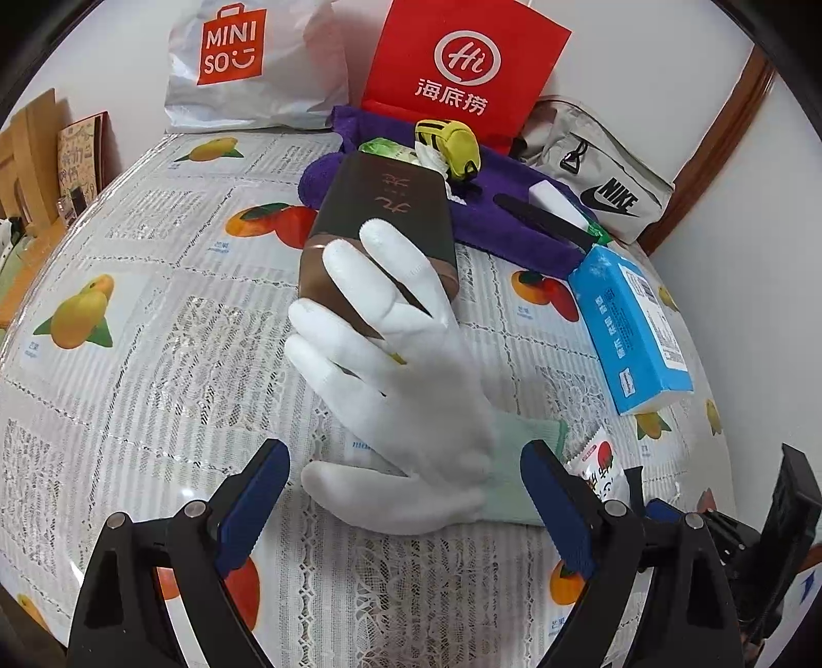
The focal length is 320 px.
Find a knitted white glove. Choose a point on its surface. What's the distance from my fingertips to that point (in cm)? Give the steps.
Where the fingertips would meet: at (405, 439), depth: about 13.1 cm
Knitted white glove: at (424, 411), depth: about 15.0 cm
Forward = object depth - fingertip depth = 15.0 - 13.1 = 1.9 cm
Right of the fingertips: about 0.9 cm
Down from the fingertips: about -0.8 cm
Distance = sqrt(forward^2 + right^2 + down^2) = sqrt(1.9^2 + 0.9^2 + (-0.8)^2) = 2.2 cm
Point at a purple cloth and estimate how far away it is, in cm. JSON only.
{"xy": [483, 226], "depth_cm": 25.1}
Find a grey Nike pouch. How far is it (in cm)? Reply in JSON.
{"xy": [572, 147], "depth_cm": 36.0}
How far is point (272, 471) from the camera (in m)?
0.095
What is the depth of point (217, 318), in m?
0.162
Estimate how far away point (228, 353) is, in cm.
15.5
